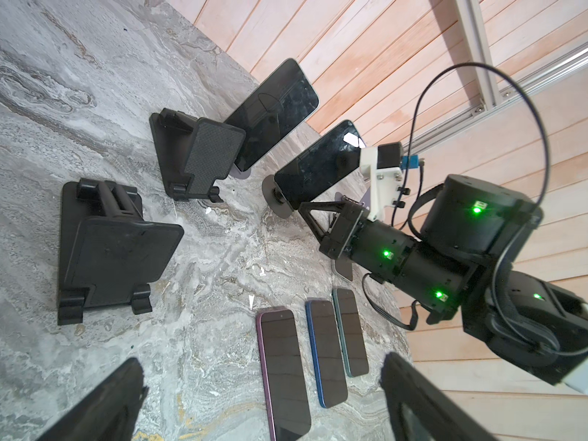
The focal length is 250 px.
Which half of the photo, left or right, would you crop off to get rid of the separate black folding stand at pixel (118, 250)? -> Left.
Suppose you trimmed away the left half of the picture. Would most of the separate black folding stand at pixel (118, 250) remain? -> No.
